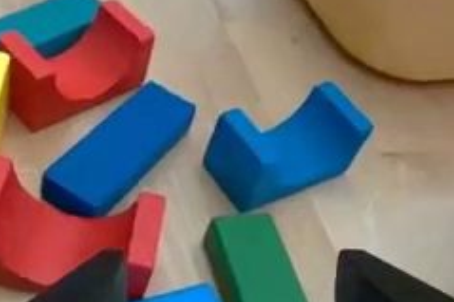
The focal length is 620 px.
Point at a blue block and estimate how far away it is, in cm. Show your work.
Position in the image: (99, 169)
Opposite edges: (94, 127), (142, 175)
Size in the image = √((142 − 94)² + (175 − 127)²) = 68 px
Physical size ≈ 2.7 cm
Distance from the camera = focal length × physical size / size in the image = 620 × 2.7 / 68 = 24.6 cm
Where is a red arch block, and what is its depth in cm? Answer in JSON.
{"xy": [27, 242], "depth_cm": 20.2}
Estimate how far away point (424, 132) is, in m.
0.305
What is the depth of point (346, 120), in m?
0.252
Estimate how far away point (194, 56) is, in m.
0.305
